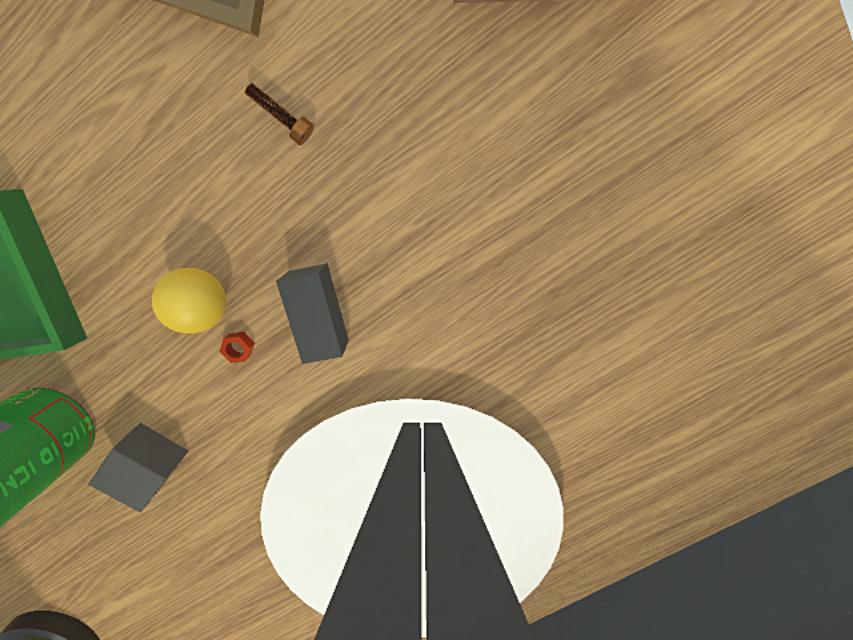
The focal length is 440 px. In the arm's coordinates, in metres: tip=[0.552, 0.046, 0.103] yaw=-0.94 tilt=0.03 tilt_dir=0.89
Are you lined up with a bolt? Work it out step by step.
Bolt: at (281, 115)
Going straight down, the gripper lands at: (422, 292)
Gap right in the picture ~ -0.083 m
Gap up in the picture ~ 0.112 m
Picture right, in the arm's axes = (cos(yaw), sin(yaw)) = (cos(-0.94), sin(-0.94)) = (0.590, -0.808)
Picture up, in the arm's axes = (-sin(yaw), cos(yaw)) = (0.808, 0.590)
Move = gap right * picture right + gap up * picture up = -0.083 * (0.590, -0.808) + 0.112 * (0.808, 0.590) = (0.042, 0.133) m
Target = tip + move = (0.552, 0.046) + (0.042, 0.133) = (0.594, 0.179) m
Length of the move = sqrt(0.042**2 + 0.133**2) = 0.139 m
Lined up (within 0.02 m)? 0.139 >= 0.02, so no
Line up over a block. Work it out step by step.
Block: at (313, 314)
Going straight down, the gripper lands at: (422, 292)
Gap right in the picture ~ -0.071 m
Gap up in the picture ~ -0.007 m
Picture right, in the arm's axes = (cos(yaw), sin(yaw)) = (cos(-0.94), sin(-0.94)) = (0.590, -0.808)
Picture up, in the arm's axes = (-sin(yaw), cos(yaw)) = (0.808, 0.590)
Move = gap right * picture right + gap up * picture up = -0.071 * (0.590, -0.808) + (-0.007) * (0.808, 0.590) = (-0.048, 0.053) m
Target = tip + move = (0.552, 0.046) + (-0.048, 0.053) = (0.504, 0.099) m
Length of the move = sqrt((-0.048)**2 + 0.053**2) = 0.072 m
Lined up before moving (within 0.02 m)? 0.072 >= 0.02, so no
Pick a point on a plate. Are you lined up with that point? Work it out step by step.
Plate: at (348, 474)
Going straight down, the gripper lands at: (422, 292)
Gap right in the picture ~ -0.061 m
Gap up in the picture ~ -0.151 m
Picture right, in the arm's axes = (cos(yaw), sin(yaw)) = (cos(-0.94), sin(-0.94)) = (0.590, -0.808)
Picture up, in the arm's axes = (-sin(yaw), cos(yaw)) = (0.808, 0.590)
Move = gap right * picture right + gap up * picture up = -0.061 * (0.590, -0.808) + (-0.151) * (0.808, 0.590) = (-0.158, -0.040) m
Target = tip + move = (0.552, 0.046) + (-0.158, -0.040) = (0.394, 0.006) m
Length of the move = sqrt((-0.158)**2 + (-0.040)**2) = 0.163 m
Lined up (within 0.02 m)? 0.163 >= 0.02, so no
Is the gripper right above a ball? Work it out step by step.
Ball: at (188, 300)
Going straight down, the gripper lands at: (422, 292)
Gap right in the picture ~ -0.142 m
Gap up in the picture ~ 0.006 m
Picture right, in the arm's axes = (cos(yaw), sin(yaw)) = (cos(-0.94), sin(-0.94)) = (0.590, -0.808)
Picture up, in the arm's axes = (-sin(yaw), cos(yaw)) = (0.808, 0.590)
Move = gap right * picture right + gap up * picture up = -0.142 * (0.590, -0.808) + 0.006 * (0.808, 0.590) = (-0.079, 0.118) m
Target = tip + move = (0.552, 0.046) + (-0.079, 0.118) = (0.473, 0.164) m
Length of the move = sqrt((-0.079)**2 + 0.118**2) = 0.142 m
Lined up (within 0.02 m)? 0.142 >= 0.02, so no
